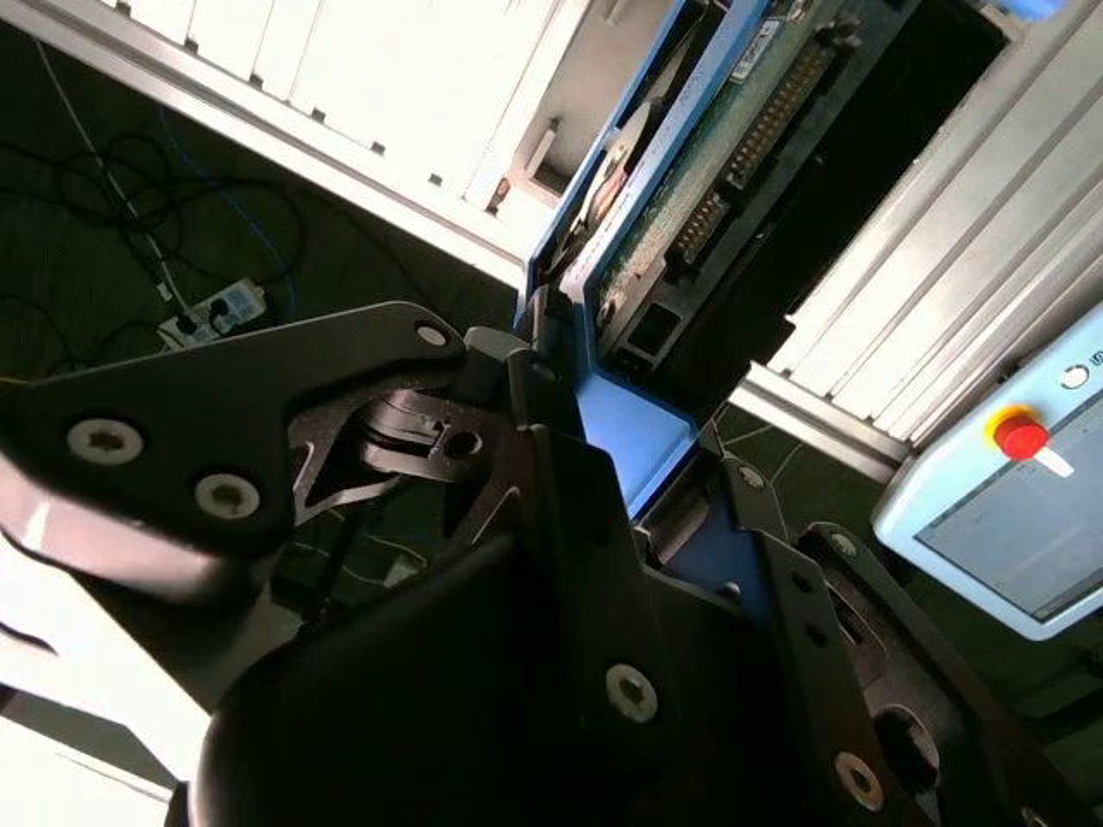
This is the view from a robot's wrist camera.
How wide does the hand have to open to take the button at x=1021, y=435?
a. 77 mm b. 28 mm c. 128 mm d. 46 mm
b.
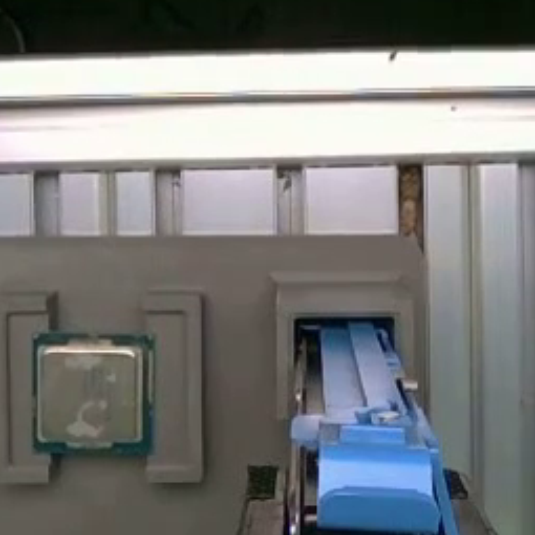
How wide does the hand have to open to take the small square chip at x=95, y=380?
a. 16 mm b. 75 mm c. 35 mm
c.
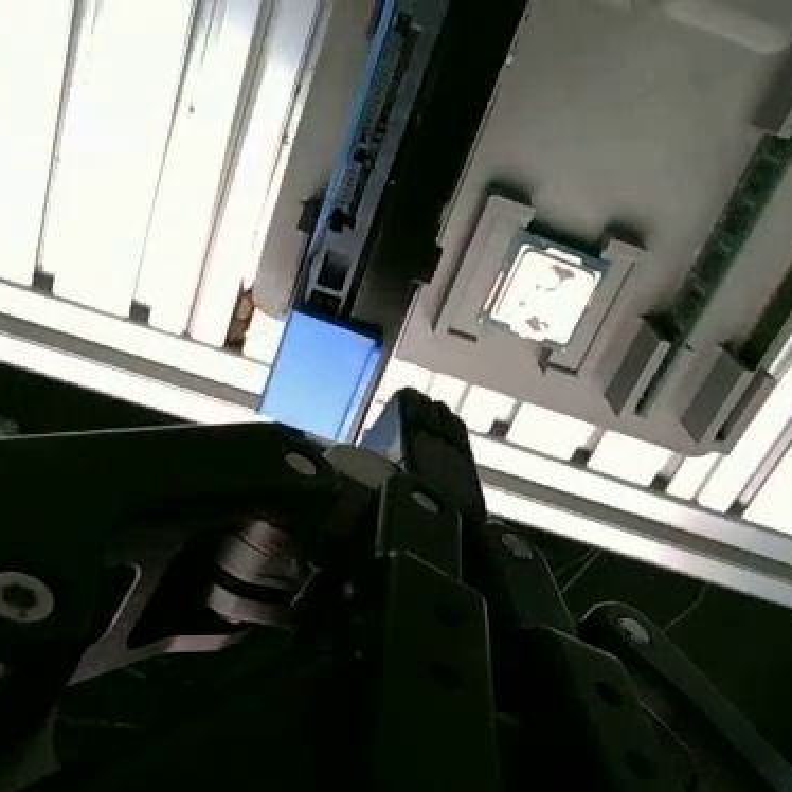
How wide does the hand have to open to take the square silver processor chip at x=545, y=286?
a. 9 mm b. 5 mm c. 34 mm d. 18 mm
c.
